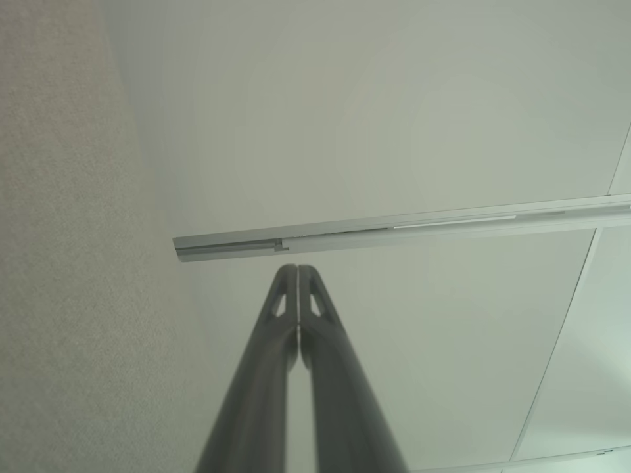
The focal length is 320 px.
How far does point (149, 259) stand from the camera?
1.044 ft

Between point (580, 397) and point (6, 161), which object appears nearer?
point (6, 161)

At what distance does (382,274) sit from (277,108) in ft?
1.449

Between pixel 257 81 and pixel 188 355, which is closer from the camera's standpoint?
pixel 188 355

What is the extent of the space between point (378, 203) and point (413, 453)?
94.2 cm

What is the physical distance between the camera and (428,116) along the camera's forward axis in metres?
0.634

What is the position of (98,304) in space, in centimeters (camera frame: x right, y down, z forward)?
(-16.0, 5.0, 22.6)

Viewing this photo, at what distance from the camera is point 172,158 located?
2.012 feet

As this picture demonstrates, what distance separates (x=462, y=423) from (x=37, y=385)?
48.46 inches

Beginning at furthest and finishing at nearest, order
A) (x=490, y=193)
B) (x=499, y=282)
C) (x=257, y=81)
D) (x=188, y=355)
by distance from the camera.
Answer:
(x=499, y=282) > (x=490, y=193) > (x=257, y=81) > (x=188, y=355)

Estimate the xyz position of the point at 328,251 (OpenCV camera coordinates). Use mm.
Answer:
(29, 37, 745)

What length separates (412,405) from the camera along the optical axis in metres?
0.991

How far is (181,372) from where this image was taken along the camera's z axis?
14.20 inches

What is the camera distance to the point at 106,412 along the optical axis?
215 millimetres

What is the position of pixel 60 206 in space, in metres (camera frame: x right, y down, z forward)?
(-0.167, -0.020, 0.201)

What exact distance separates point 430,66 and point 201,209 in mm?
515

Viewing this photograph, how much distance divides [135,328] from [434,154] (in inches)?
24.17

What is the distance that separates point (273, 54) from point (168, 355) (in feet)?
1.650

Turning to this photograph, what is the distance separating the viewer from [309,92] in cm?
59.3

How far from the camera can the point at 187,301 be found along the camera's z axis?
1.386ft

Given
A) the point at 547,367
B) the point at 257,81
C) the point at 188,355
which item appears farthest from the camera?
the point at 547,367

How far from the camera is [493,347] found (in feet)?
3.006
